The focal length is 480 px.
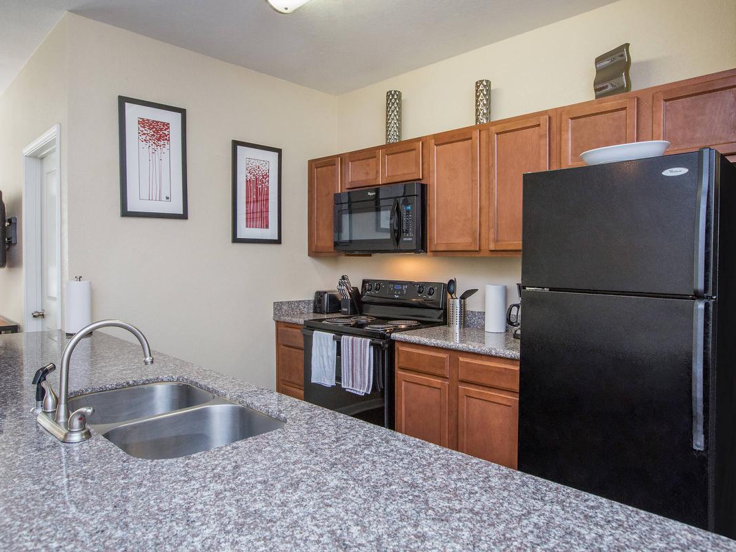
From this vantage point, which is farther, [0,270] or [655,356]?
[0,270]

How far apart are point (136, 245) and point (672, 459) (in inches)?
111

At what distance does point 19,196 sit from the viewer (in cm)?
353

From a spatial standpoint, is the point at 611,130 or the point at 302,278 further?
the point at 302,278

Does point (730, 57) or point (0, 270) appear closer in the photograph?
point (730, 57)

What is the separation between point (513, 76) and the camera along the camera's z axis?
2935 millimetres

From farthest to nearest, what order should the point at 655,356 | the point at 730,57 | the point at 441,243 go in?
the point at 441,243 > the point at 730,57 > the point at 655,356

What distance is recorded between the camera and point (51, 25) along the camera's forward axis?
2.74 m

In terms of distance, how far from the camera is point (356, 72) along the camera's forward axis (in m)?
3.47

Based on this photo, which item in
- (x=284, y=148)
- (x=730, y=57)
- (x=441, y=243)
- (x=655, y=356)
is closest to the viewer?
(x=655, y=356)

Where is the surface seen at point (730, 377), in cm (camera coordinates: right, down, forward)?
(125, 35, 169)

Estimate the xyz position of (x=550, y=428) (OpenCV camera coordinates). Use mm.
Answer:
(708, 595, 1893)

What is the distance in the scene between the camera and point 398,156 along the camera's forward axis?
315cm

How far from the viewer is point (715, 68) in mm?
2237

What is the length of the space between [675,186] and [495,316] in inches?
52.0

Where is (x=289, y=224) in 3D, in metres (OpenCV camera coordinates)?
(-0.61, -0.40, 3.71)

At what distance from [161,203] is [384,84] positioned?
1.87 m

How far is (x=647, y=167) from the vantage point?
1.67 metres

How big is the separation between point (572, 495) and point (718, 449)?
1.11 m

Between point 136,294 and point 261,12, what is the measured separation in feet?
5.80

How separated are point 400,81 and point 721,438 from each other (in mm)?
2901

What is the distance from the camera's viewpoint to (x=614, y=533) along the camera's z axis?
27.9 inches

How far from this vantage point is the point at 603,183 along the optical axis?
5.81 feet
